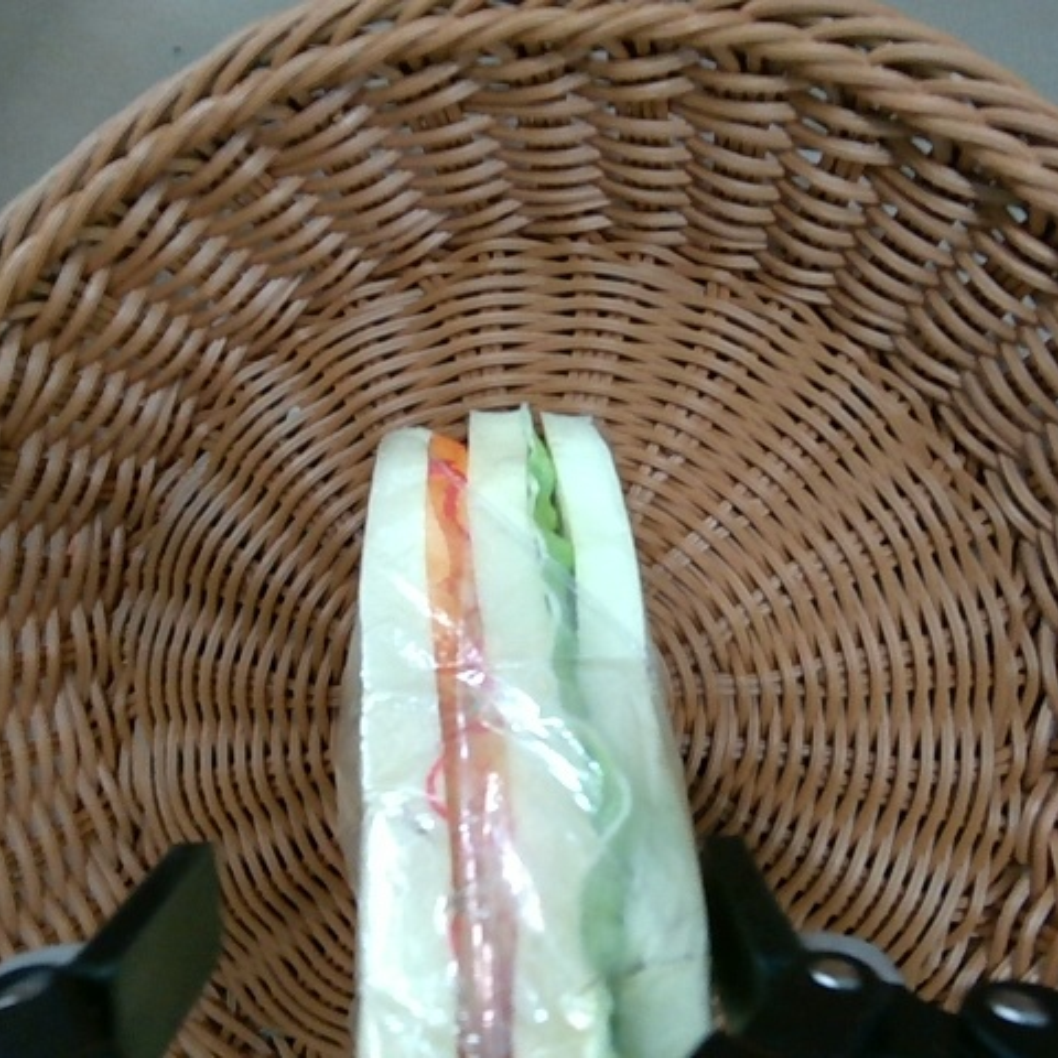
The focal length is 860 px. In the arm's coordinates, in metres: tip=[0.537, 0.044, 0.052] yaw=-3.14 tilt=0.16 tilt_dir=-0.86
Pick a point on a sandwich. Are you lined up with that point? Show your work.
Sandwich: at (512, 726)
Where the gripper would land: (452, 815)
Offset right in the picture: about 0.014 m
Offset up in the picture: about 0.024 m
Picture right, in the arm's axes = (cos(yaw), sin(yaw)) = (cos(-3.14), sin(-3.14)) = (-1.000, -0.002)
Picture up, in the arm's axes = (-sin(yaw), cos(yaw)) = (0.002, -1.000)
Move = offset right * picture right + offset up * picture up = 0.014 * (-1.000, -0.002) + 0.024 * (0.002, -1.000) = (-0.014, -0.024) m
Goal = tip + move = (0.537, 0.044) + (-0.014, -0.024) = (0.523, 0.020) m
Length of the move = sqrt((-0.014)^2 + (-0.024)^2) = 0.028 m
Lined up (within 0.02 m)? 0.028 >= 0.02, so no
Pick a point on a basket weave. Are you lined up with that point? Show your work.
Basket weave: at (865, 444)
Where the gripper would land: (452, 815)
Offset right in the picture: about 0.088 m
Offset up in the picture: about 0.072 m
Picture right, in the arm's axes = (cos(yaw), sin(yaw)) = (cos(-3.14), sin(-3.14)) = (-1.000, -0.002)
Picture up, in the arm's axes = (-sin(yaw), cos(yaw)) = (0.002, -1.000)
Move = offset right * picture right + offset up * picture up = 0.088 * (-1.000, -0.002) + 0.072 * (0.002, -1.000) = (-0.088, -0.072) m
Goal = tip + move = (0.537, 0.044) + (-0.088, -0.072) = (0.449, -0.028) m
Length of the move = sqrt((-0.088)^2 + (-0.072)^2) = 0.114 m
Lined up (within 0.02 m)? 0.114 >= 0.02, so no
